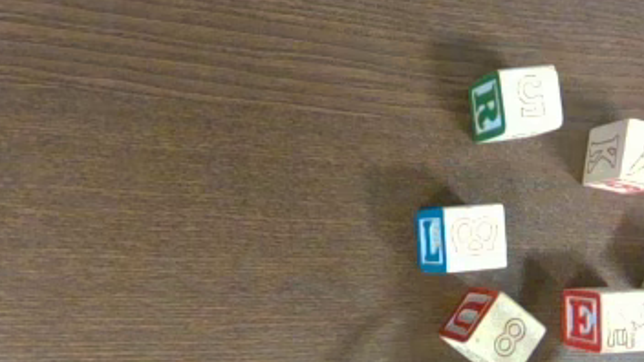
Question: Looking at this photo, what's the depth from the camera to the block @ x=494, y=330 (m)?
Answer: About 0.274 m.

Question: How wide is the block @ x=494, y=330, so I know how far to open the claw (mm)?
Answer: Probably around 40 mm.

